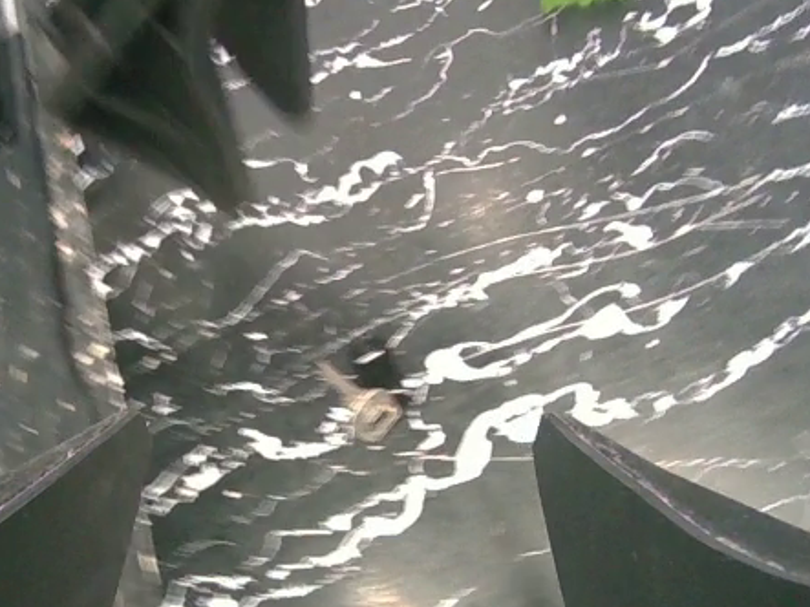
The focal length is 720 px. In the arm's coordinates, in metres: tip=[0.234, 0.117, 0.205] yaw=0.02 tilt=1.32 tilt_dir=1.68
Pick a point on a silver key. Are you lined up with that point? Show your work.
Silver key: at (375, 408)
Spot straight below the gripper: (485, 560)
Offset right in the image ≈ -0.049 m
Offset up in the image ≈ 0.075 m
Image right, in the arm's axes = (cos(yaw), sin(yaw)) = (cos(0.02), sin(0.02)) = (1.000, 0.020)
Image up, in the arm's axes = (-sin(yaw), cos(yaw)) = (-0.020, 1.000)
Move = offset right · image right + offset up · image up = -0.049 · (1.000, 0.020) + 0.075 · (-0.020, 1.000) = (-0.051, 0.074) m
New position = tip + move = (0.234, 0.117) + (-0.051, 0.074) = (0.183, 0.191) m
Distance to move = √((-0.051)² + 0.074²) = 0.090 m
Lined up (within 0.02 m)? 0.090 ≥ 0.02, so no
